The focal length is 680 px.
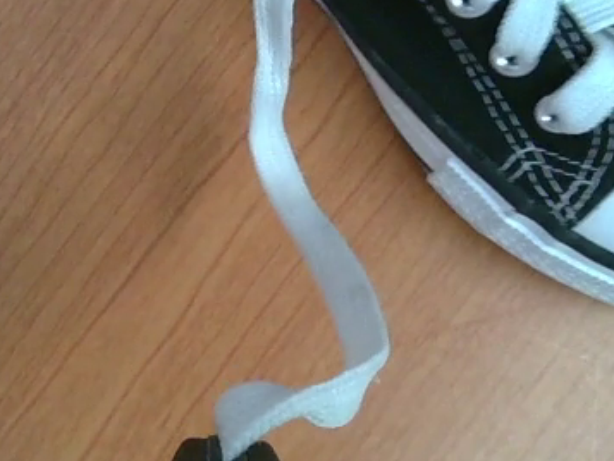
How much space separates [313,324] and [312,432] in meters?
0.031

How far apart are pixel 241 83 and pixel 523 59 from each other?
77 mm

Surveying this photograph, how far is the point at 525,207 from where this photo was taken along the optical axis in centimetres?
16.7

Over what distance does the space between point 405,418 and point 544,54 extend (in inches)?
4.10

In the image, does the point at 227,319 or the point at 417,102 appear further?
the point at 227,319

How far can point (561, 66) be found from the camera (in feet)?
0.499

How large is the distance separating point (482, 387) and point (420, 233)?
47mm

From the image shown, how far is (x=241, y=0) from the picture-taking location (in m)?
0.194

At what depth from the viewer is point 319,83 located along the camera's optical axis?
0.195 metres

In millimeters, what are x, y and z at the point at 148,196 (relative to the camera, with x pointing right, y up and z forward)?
(-45, 10, 190)

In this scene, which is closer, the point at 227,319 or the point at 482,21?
the point at 482,21

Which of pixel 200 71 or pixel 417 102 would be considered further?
pixel 200 71

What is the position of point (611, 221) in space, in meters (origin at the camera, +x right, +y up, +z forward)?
(0.068, 0.002, 0.162)

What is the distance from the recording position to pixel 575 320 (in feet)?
0.659

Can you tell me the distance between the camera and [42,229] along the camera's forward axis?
0.186 m

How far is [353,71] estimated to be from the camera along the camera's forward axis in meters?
0.196

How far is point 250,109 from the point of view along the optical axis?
19.3 centimetres
